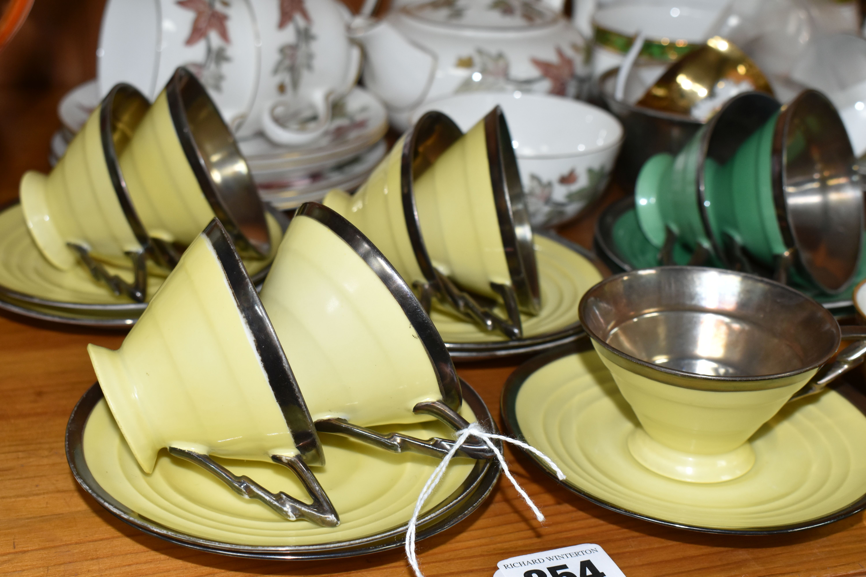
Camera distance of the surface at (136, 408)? 358 mm
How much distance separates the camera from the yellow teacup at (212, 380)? 353 mm
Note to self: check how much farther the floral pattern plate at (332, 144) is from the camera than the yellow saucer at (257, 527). 199 mm
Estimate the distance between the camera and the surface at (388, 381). 367 mm
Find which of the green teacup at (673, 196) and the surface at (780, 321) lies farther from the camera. the green teacup at (673, 196)
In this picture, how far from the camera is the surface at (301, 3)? 573 mm
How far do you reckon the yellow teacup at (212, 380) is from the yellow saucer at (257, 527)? 45 mm
